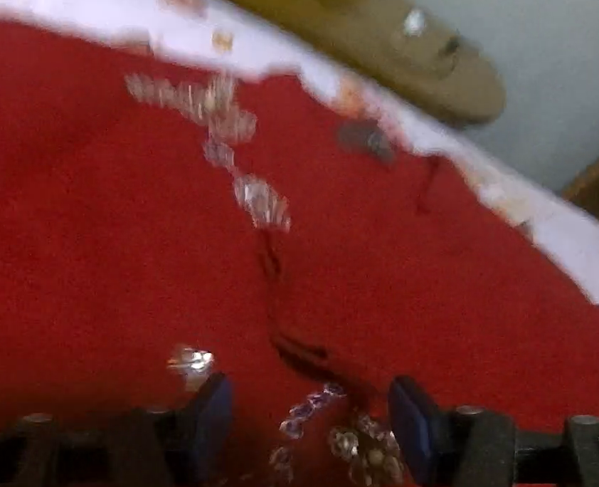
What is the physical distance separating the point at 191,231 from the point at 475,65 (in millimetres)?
930

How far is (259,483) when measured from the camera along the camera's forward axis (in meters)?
0.15

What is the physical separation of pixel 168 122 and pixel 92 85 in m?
0.04

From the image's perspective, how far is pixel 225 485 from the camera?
0.15 metres

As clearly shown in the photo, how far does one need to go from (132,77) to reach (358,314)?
0.14 metres

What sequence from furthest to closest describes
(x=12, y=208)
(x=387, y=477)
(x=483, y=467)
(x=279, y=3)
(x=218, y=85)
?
(x=279, y=3) → (x=218, y=85) → (x=387, y=477) → (x=12, y=208) → (x=483, y=467)

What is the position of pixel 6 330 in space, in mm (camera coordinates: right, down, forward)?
(-83, 24, 135)

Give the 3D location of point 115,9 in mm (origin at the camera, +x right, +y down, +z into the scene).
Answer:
(-100, -127, 262)

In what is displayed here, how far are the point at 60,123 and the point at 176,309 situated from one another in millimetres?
86

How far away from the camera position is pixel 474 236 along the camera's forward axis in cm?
31.3

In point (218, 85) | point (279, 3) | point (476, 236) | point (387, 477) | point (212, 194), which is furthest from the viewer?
point (279, 3)

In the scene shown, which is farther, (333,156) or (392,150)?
(392,150)

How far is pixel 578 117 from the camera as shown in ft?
4.07

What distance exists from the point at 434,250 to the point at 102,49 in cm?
19.6

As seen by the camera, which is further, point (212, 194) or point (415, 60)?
point (415, 60)

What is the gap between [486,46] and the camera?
109.8 centimetres

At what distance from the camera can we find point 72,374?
5.48 inches

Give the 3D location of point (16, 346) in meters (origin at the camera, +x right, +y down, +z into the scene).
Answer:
(-0.079, 0.028, 0.134)

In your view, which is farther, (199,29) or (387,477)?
(199,29)

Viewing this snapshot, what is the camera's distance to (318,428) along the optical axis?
0.18 m

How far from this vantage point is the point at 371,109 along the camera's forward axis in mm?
357

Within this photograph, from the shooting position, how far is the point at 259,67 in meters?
0.31

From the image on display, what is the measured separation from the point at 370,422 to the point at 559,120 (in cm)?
129.7
